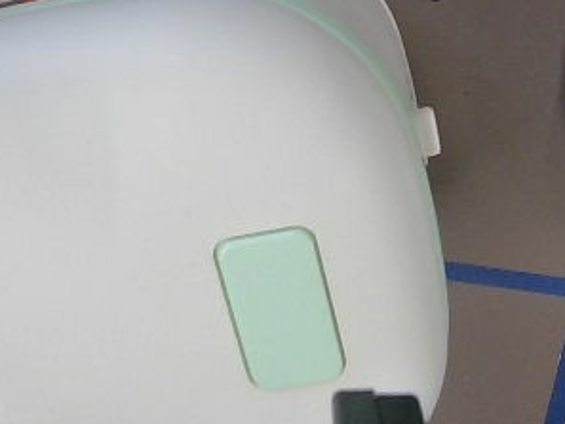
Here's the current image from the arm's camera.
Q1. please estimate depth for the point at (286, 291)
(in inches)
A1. That's 8.7 in.

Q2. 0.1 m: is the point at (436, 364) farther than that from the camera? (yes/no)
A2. yes

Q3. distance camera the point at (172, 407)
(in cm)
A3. It's 24.1 cm away.

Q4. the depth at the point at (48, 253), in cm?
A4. 22.4 cm from the camera.

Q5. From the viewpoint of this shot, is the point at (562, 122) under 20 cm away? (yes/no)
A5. no

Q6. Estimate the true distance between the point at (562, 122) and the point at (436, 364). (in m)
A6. approx 0.183 m

